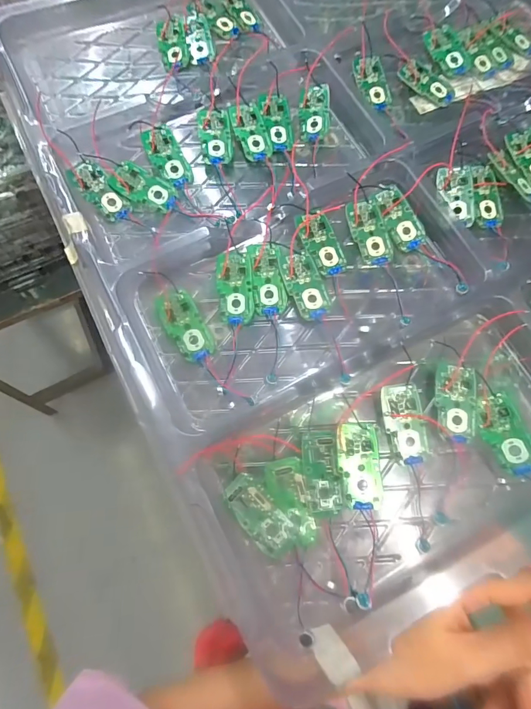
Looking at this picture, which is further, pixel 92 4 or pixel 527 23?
pixel 527 23

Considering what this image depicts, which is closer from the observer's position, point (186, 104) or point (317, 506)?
point (317, 506)

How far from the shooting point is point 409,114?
25.8 cm

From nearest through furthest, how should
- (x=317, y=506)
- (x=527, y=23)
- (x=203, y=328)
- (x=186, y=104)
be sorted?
(x=317, y=506), (x=203, y=328), (x=186, y=104), (x=527, y=23)

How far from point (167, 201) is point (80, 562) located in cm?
108.3

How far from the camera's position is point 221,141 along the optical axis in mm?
237

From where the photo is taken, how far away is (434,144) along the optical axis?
0.799 ft

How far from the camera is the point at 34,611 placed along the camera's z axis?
3.061ft

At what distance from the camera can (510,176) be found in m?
0.231

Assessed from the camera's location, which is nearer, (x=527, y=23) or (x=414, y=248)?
(x=414, y=248)

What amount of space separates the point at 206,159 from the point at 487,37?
212 mm

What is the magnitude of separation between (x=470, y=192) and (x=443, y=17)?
14.0 cm

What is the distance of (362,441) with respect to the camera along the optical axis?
0.613 feet

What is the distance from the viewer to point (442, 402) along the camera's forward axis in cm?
19.4

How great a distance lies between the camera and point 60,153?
0.720 feet

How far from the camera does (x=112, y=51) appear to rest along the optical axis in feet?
0.825

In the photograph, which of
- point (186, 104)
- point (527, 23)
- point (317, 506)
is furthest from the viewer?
point (527, 23)

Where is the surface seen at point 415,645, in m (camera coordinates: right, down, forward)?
(0.082, 0.159, 0.218)

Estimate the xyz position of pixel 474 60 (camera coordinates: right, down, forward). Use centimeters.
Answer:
(13.9, -19.5, 26.6)

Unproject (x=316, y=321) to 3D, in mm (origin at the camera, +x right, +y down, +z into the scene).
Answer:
(26, -17, 208)

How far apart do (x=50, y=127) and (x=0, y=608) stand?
1860mm

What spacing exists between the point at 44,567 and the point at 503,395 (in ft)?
3.666

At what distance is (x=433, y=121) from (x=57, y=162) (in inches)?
8.96
